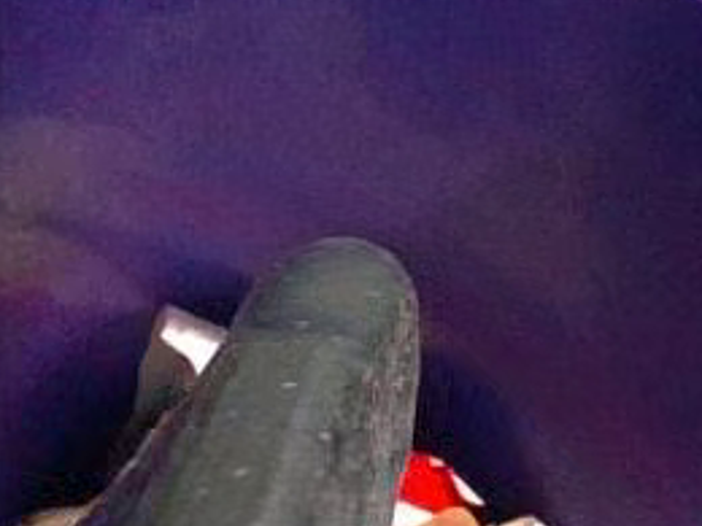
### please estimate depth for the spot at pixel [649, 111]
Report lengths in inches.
11.8 inches

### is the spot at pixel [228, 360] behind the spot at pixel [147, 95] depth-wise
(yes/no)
no

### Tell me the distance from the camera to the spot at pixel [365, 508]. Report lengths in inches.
2.8 inches

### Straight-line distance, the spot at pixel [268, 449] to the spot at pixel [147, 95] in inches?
9.4 inches

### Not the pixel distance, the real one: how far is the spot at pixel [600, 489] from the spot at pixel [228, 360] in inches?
12.1 inches

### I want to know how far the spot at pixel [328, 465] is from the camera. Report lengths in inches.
2.6 inches

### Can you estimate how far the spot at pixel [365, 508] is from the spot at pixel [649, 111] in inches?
9.8 inches

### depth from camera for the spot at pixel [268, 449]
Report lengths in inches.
2.6 inches

